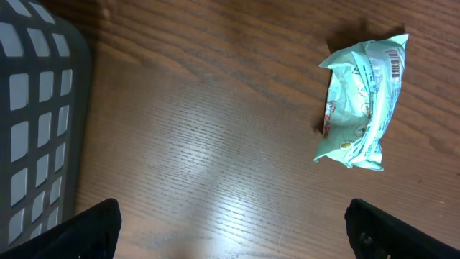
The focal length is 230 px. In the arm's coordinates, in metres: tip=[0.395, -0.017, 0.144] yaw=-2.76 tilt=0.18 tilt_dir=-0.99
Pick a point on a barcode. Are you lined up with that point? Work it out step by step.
Barcode: at (392, 52)
Spot straight below the gripper: (236, 122)
Gap right in the picture ≈ 0.128 m
Gap up in the picture ≈ 0.069 m
Picture right, in the arm's axes = (cos(yaw), sin(yaw)) = (cos(-2.76), sin(-2.76)) = (-0.928, -0.372)
Picture up, in the arm's axes = (-sin(yaw), cos(yaw)) = (0.372, -0.928)
Move = gap right * picture right + gap up * picture up = 0.128 * (-0.928, -0.372) + 0.069 * (0.372, -0.928) = (-0.093, -0.112) m
New position = tip + move = (0.395, -0.017) + (-0.093, -0.112) = (0.302, -0.129) m
Length of the move = sqrt((-0.093)^2 + (-0.112)^2) = 0.146 m
Lined up (within 0.02 m)? 0.146 >= 0.02, so no
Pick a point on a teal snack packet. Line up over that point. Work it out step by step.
Teal snack packet: at (366, 65)
Spot straight below the gripper: (236, 122)
Gap right in the picture ≈ 0.102 m
Gap up in the picture ≈ 0.059 m
Picture right, in the arm's axes = (cos(yaw), sin(yaw)) = (cos(-2.76), sin(-2.76)) = (-0.928, -0.372)
Picture up, in the arm's axes = (-sin(yaw), cos(yaw)) = (0.372, -0.928)
Move = gap right * picture right + gap up * picture up = 0.102 * (-0.928, -0.372) + 0.059 * (0.372, -0.928) = (-0.073, -0.093) m
New position = tip + move = (0.395, -0.017) + (-0.073, -0.093) = (0.322, -0.110) m
Length of the move = sqrt((-0.073)^2 + (-0.093)^2) = 0.118 m
Lined up before the move (within 0.02 m)? 0.118 >= 0.02, so no
